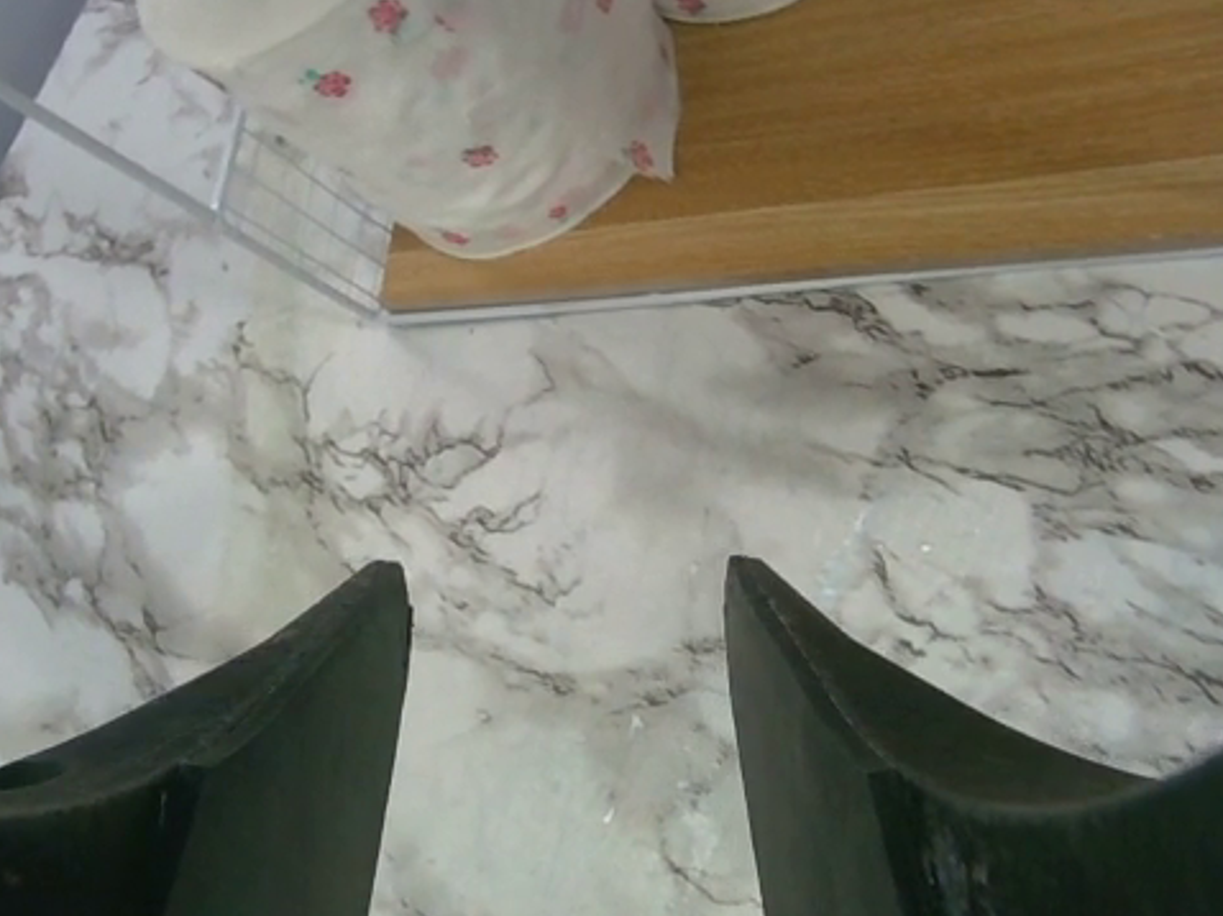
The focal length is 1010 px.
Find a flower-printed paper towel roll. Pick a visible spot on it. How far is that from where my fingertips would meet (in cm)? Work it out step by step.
Where the fingertips would meet: at (561, 586), depth ~ 14.9 cm
Flower-printed paper towel roll: at (418, 1), depth ~ 23.3 cm
Ahead = object depth - fingertip depth = 23.3 - 14.9 = 8.4 cm
Right of the fingertips ~ -3.7 cm
Down from the fingertips ~ -12.5 cm
Distance = sqrt(ahead**2 + right**2 + down**2) = sqrt(8.4**2 + (-3.7)**2 + (-12.5)**2) = 15.5 cm
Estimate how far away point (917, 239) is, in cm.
26.5
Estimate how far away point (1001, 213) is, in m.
0.256
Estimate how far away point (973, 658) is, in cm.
24.5
